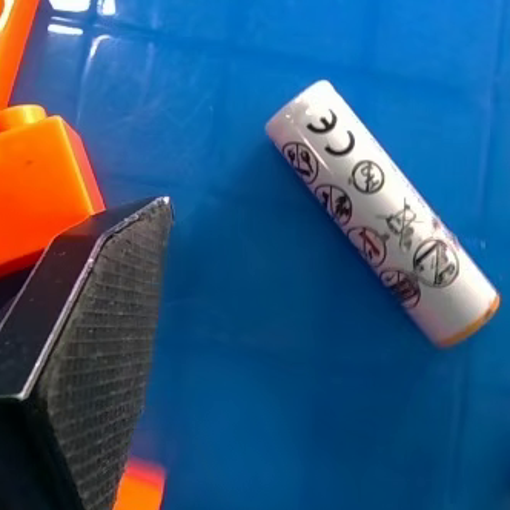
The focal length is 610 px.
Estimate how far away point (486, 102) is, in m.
0.13
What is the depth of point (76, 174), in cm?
9.8
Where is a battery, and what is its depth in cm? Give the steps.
Position in the image: (418, 260)
Opposite edges: (291, 103), (475, 331)
Size in the image = √((475 − 291)² + (331 − 103)²) = 293 px
Real size ≈ 5.2 cm
Depth = focal length × real size ÷ size in the image = 610 × 5.2 ÷ 293 = 10.8 cm
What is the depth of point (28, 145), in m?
0.10
